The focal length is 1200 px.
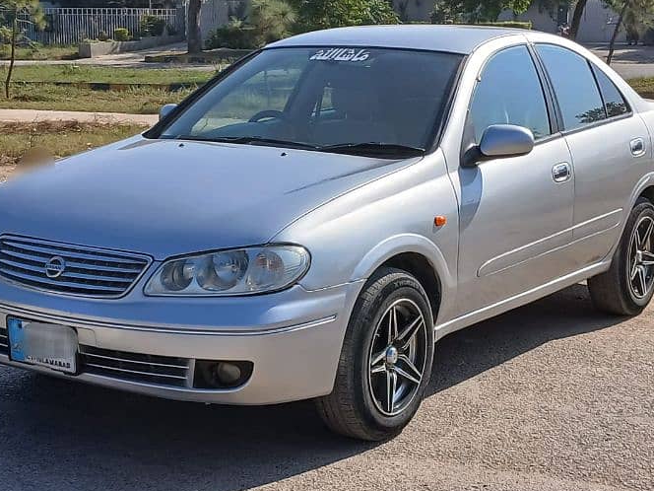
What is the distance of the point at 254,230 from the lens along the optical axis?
4332mm

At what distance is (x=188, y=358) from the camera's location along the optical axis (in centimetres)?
422

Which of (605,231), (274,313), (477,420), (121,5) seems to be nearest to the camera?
(274,313)

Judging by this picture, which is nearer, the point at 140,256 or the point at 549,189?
the point at 140,256

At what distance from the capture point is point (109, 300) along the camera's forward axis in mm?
4254

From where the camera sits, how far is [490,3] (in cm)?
4050

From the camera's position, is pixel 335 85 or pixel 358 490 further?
pixel 335 85

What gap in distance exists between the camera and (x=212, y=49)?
53.7 metres

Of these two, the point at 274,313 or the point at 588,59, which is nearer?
the point at 274,313

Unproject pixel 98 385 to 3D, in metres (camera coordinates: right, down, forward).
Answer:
(-0.84, 0.51, 4.40)

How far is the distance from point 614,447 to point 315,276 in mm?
1448

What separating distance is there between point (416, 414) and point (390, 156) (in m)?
1.11

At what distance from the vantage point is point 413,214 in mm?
4854

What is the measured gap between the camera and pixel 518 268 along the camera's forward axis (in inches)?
220

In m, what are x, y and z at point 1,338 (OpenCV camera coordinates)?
(-1.24, 0.35, 4.56)

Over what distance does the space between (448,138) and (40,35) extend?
5175cm

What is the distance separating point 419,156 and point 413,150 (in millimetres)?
72

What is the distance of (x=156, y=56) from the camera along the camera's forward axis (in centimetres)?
4942

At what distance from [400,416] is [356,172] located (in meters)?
1.00

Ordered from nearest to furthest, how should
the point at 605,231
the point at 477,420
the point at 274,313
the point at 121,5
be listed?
the point at 274,313, the point at 477,420, the point at 605,231, the point at 121,5

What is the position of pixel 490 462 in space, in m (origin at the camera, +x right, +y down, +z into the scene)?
(0.63, 0.83, 4.61)

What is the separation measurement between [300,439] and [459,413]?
0.76m

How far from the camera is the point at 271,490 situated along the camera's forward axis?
14.1 feet
